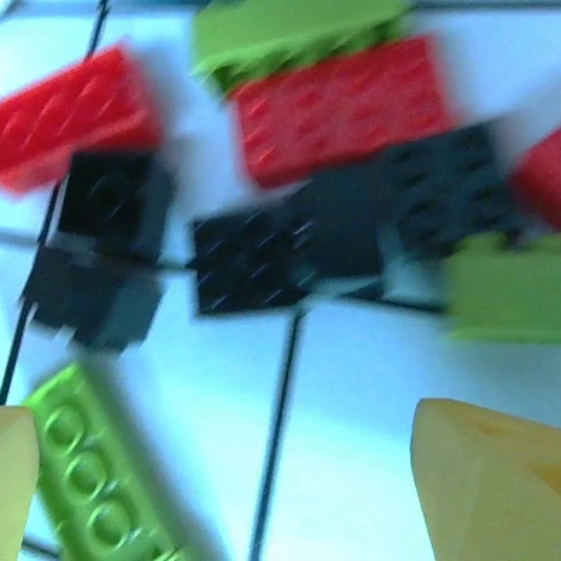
Q1. Is moving the gripper left a move toward the red lego at column 327, row 114?
A) No
B) Yes
A1. A)

Q2. Quick check: if the gripper pushes 0.2 meters straight ahead, do the fingertips stop short of the red lego at column 327, row 114?
A) Yes
B) No
A2. B)

Q3. Looking at the image, is the lime green brick at column 536, row 294 to the left or to the right of the gripper's fingertips?
A) left
B) right
A3. B)

Q4. vertically in the picture, does the red lego at column 327, row 114 go down or up to reach the lime green brick at column 536, row 294?
A) up
B) down
A4. B)

